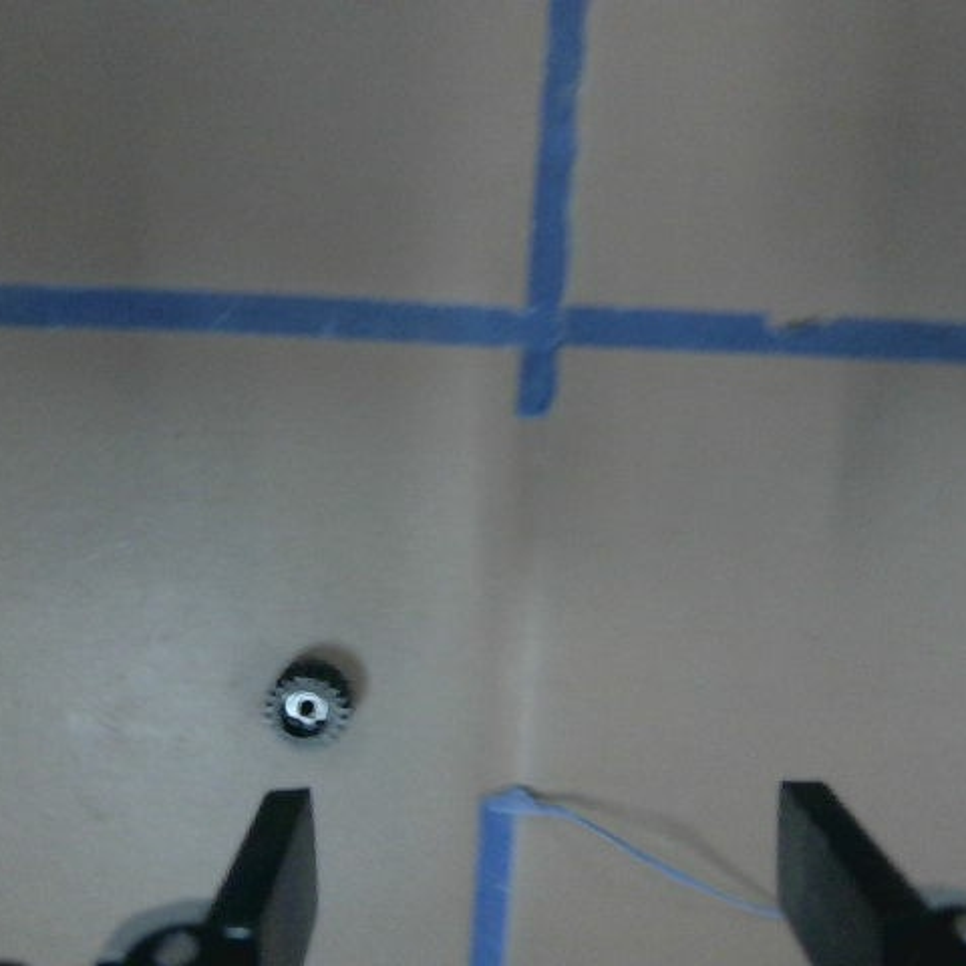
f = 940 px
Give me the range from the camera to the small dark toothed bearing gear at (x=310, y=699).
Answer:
~24.7 cm
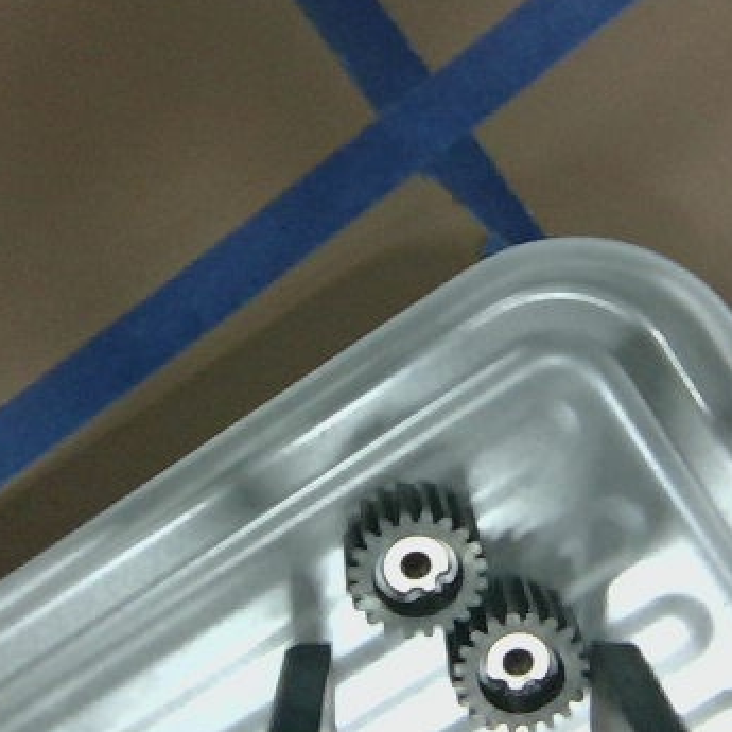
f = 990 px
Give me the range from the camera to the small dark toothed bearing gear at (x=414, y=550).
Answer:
~14.6 cm
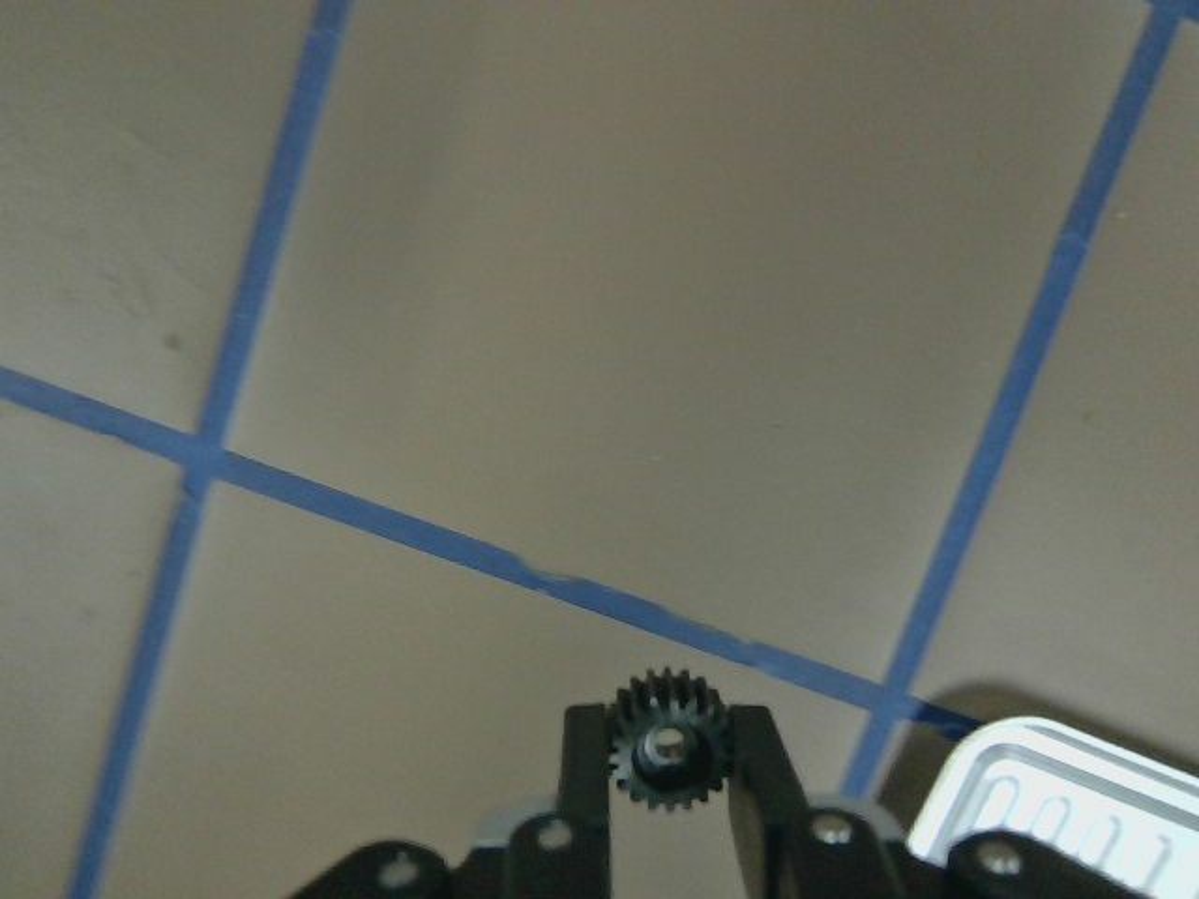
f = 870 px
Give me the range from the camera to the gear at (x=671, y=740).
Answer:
~14.8 cm
